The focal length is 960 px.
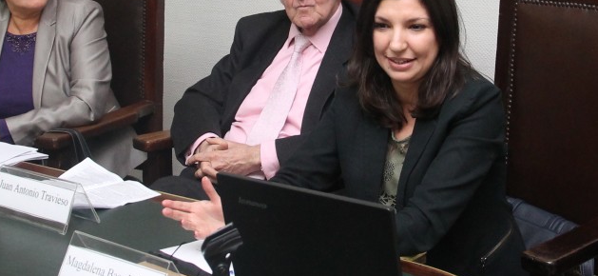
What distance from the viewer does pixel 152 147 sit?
9.05ft

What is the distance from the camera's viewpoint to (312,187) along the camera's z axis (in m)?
2.17

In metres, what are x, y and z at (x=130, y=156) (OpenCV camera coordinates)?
(-0.55, 0.06, 3.16)

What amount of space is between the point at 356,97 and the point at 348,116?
0.15ft

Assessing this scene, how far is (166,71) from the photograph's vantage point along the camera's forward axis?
3918mm

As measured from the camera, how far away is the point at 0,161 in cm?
229

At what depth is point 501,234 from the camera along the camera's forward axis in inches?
79.1

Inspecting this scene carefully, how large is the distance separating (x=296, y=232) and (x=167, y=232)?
0.65 meters

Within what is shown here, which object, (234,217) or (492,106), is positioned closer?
(234,217)

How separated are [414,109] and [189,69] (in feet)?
6.35

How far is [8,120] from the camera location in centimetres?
295

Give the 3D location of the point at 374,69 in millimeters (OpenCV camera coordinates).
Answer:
(165, -152, 2107)

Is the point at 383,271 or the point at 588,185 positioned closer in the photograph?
the point at 383,271

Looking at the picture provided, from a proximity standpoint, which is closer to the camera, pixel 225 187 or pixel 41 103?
pixel 225 187

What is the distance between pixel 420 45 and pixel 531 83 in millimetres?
481

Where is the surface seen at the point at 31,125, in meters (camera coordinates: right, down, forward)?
(-0.82, -0.04, 2.96)

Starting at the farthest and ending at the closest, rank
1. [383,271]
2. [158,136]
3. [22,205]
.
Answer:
[158,136] → [22,205] → [383,271]

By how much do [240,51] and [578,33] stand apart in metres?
1.11

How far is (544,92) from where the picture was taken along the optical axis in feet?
7.63

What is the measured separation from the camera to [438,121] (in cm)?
198

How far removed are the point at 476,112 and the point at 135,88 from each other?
1.54 m

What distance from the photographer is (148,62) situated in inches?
124

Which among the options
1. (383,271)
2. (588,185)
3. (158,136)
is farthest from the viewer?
(158,136)
